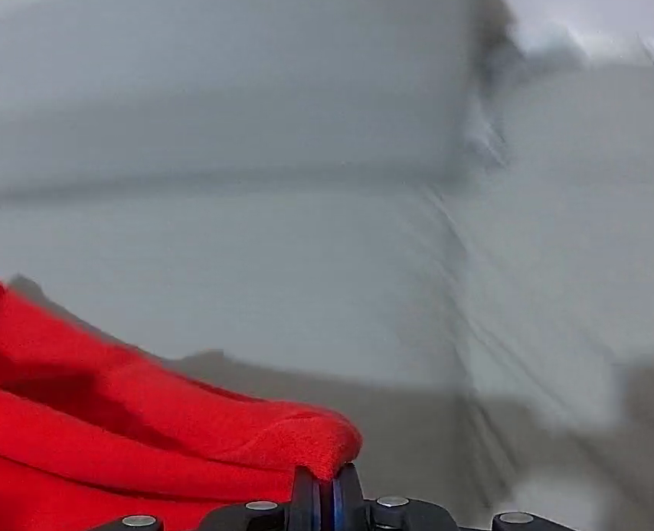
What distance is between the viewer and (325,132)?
0.635 m

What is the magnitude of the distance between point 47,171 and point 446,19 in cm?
51.5

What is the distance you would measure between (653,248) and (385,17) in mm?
369

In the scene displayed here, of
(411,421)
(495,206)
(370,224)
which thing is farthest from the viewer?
(370,224)

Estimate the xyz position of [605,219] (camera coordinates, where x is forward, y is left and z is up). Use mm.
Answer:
(440, -232, 44)

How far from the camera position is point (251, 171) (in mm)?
655

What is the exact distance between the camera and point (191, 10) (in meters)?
0.595

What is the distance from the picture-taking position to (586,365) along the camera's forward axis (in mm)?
365

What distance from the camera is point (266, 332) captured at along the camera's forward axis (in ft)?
1.553

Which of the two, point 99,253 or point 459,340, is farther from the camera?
point 99,253

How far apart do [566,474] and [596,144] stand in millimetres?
323

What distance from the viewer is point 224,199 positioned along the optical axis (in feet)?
2.015

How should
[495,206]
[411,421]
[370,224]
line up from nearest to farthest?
[411,421]
[495,206]
[370,224]

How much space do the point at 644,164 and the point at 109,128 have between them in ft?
1.918

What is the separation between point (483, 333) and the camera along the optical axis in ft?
1.377

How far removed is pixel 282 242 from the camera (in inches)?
21.99

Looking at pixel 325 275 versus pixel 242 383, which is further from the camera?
pixel 325 275

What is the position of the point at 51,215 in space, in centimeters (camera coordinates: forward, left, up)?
(61.6, 32.1, 6.7)

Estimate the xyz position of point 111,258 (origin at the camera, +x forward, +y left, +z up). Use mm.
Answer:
(551, 217, 11)

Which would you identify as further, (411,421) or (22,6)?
(22,6)

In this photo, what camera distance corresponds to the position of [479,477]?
1.154 ft

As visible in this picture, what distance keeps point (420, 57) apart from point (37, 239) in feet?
1.533

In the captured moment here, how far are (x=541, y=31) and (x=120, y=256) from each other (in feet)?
1.905
